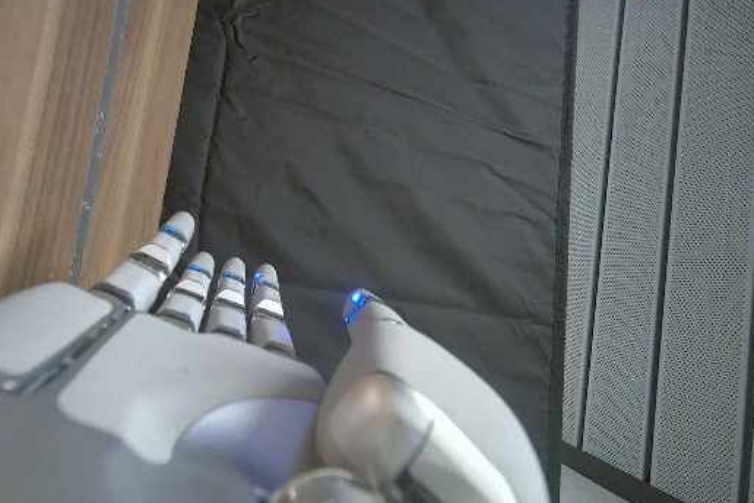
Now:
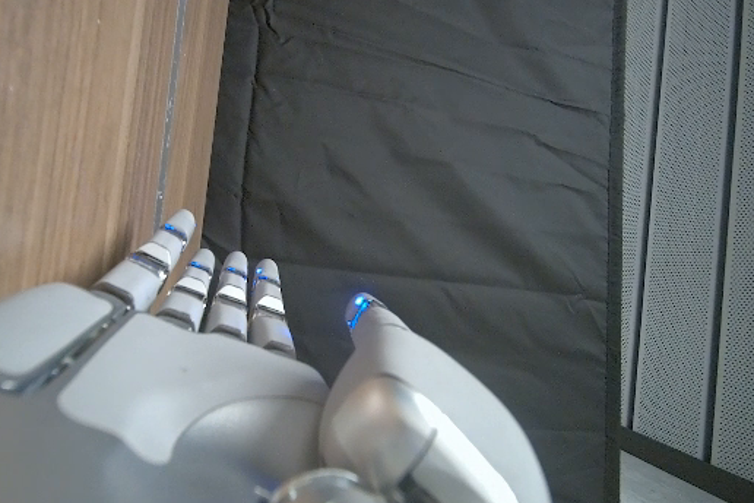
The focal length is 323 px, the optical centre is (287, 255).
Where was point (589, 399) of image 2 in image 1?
[533, 421]
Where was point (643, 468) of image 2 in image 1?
[589, 487]
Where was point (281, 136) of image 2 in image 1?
[244, 150]
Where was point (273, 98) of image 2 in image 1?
[238, 113]
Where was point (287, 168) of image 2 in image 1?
[248, 182]
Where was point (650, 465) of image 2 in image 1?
[596, 484]
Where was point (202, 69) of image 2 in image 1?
[154, 80]
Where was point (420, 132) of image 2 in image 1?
[381, 155]
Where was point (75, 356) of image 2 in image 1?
on the gripper
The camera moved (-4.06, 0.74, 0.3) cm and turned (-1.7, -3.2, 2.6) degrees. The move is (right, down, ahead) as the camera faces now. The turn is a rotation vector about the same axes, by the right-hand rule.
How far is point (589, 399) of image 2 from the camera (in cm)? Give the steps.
In image 1: (533, 421)
Lens distortion: small, but non-square pixels can throw off triangulation
Estimated depth ~ 61.2 cm
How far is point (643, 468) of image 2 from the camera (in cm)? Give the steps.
In image 1: (589, 487)
Lens distortion: small, but non-square pixels can throw off triangulation
Estimated depth ~ 103.3 cm
